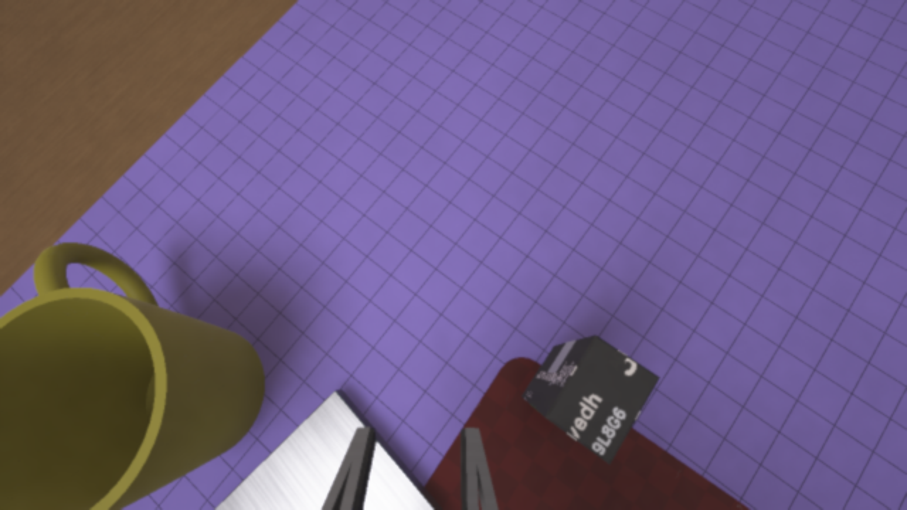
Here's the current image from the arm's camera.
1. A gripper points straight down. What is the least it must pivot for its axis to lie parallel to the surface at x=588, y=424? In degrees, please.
90 degrees
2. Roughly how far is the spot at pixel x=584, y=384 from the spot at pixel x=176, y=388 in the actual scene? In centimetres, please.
14.0 centimeters
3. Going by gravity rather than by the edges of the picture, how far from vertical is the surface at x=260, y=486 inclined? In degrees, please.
90 degrees
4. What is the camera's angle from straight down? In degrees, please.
16 degrees
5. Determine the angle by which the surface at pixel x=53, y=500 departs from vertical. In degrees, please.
5 degrees
